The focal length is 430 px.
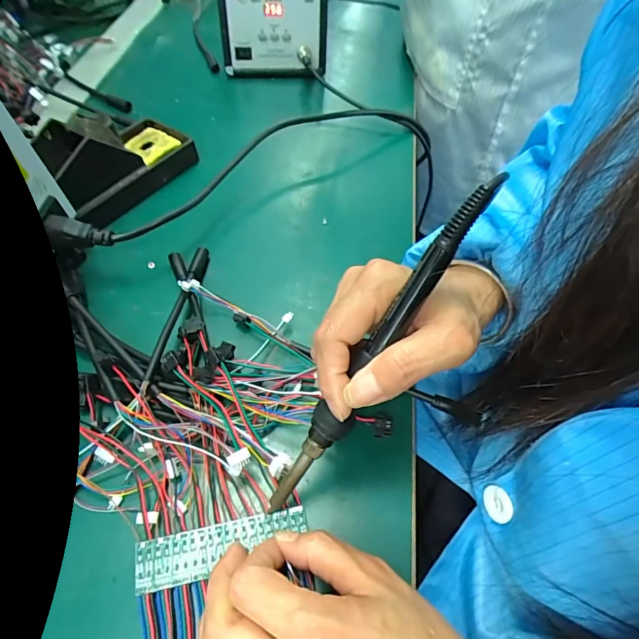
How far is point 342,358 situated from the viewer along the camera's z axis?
207 millimetres

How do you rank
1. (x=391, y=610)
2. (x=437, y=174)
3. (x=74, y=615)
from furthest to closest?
(x=437, y=174), (x=74, y=615), (x=391, y=610)

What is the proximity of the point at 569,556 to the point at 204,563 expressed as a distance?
184mm

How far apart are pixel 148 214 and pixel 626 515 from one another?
0.430 m

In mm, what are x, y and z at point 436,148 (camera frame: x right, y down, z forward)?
(156, -228, 571)

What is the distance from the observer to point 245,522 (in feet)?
0.828

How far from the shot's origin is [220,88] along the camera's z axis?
1.844ft

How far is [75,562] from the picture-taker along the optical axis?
0.803 feet

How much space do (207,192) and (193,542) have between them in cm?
28.8

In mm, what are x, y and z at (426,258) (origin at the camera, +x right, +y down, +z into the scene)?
(50, -29, 202)

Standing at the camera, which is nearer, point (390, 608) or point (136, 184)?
point (390, 608)

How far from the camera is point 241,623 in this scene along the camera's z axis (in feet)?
0.634

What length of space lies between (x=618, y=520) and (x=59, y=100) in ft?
2.016

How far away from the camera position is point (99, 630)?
0.746 feet

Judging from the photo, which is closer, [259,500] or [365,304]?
[365,304]

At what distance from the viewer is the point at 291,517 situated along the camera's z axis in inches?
9.96

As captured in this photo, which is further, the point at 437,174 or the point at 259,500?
the point at 437,174

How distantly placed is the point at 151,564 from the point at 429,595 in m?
0.176

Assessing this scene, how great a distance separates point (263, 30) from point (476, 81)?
0.268 m

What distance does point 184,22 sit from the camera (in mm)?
649

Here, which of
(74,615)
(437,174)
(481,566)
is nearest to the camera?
(74,615)

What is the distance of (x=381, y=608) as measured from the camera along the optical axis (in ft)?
0.630

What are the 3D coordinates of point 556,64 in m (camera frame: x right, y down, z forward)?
(0.252, -0.272, 0.456)
